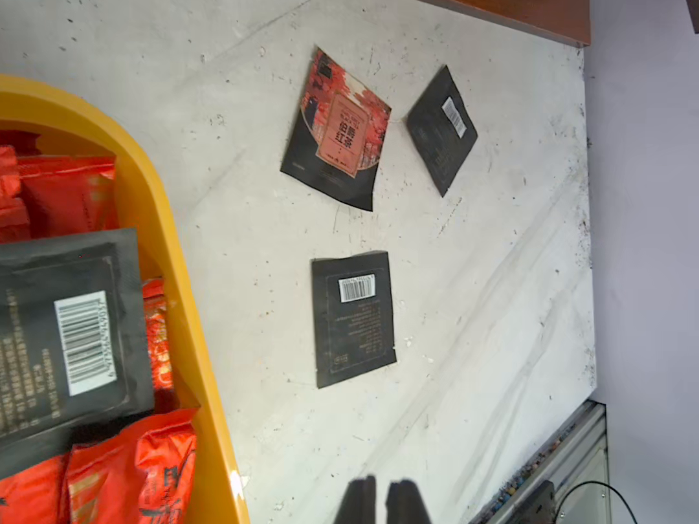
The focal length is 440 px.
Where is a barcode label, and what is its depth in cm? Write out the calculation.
Pixel: (85, 310)
Endpoints: (78, 296), (95, 388)
Span in pixels = √((95 − 78)² + (388 − 296)²) = 94 px
Actual span ≈ 3.5 cm
Distance = focal length × actual span ÷ span in pixels = 440 × 3.5 ÷ 94 = 16.4 cm
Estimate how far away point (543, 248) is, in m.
0.570
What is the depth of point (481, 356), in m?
0.475
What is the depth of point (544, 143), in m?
0.566
